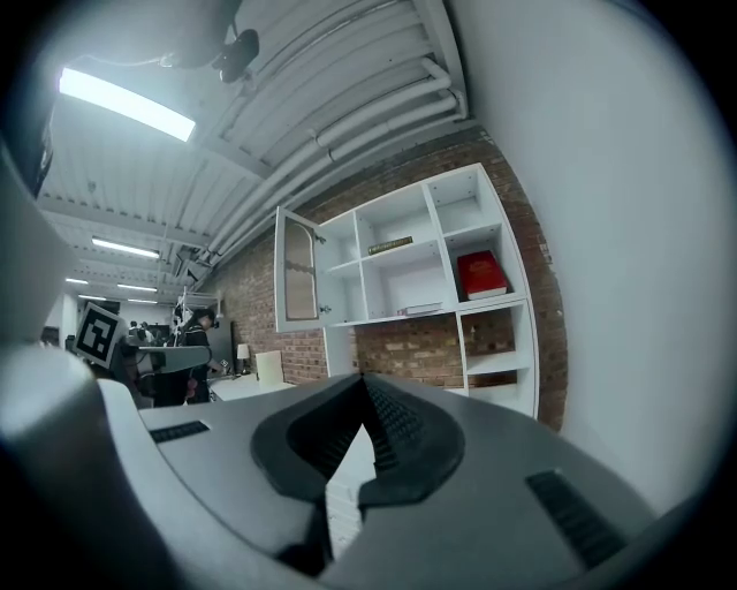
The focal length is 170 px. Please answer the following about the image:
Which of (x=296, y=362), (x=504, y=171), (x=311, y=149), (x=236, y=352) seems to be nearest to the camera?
(x=504, y=171)

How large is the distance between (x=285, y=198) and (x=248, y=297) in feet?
4.42

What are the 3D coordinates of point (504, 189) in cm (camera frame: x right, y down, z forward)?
(86.7, -62.7, 83.2)

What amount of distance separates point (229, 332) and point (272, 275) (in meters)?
1.27

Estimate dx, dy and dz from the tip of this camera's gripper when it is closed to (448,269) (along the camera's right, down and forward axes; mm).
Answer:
(352, -140, 583)

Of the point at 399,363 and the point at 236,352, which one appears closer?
the point at 399,363

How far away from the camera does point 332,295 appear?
107.7 centimetres

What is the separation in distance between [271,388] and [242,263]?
1.85 metres

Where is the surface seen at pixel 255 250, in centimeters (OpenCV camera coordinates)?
(-149.6, -52.6, 209.0)

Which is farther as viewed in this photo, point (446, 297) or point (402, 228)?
point (402, 228)

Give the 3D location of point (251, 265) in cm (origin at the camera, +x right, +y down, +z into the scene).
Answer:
(-153.9, -32.4, 208.7)

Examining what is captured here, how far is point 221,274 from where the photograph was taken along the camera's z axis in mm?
2699

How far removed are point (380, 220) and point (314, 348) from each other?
3.697ft

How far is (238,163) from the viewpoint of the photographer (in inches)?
46.37

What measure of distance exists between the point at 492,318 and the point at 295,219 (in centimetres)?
123.5

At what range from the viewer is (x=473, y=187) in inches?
30.69

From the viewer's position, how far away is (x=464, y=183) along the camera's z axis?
0.76 m

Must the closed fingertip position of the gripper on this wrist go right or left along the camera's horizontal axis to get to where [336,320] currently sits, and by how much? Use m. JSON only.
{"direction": "left", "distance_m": 0.176}

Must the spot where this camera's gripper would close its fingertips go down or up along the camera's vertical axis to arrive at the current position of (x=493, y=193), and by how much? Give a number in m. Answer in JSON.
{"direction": "up", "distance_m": 0.479}

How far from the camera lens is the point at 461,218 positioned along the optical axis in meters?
0.90

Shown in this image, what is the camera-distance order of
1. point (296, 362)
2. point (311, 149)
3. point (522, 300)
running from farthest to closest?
point (296, 362), point (311, 149), point (522, 300)

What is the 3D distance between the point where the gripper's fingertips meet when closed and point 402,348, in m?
1.03

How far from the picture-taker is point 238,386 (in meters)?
1.38

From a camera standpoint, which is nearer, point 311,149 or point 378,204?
point 378,204

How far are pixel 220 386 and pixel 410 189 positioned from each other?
7.645ft

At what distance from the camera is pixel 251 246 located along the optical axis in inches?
85.17

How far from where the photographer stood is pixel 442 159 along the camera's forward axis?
103.5 centimetres
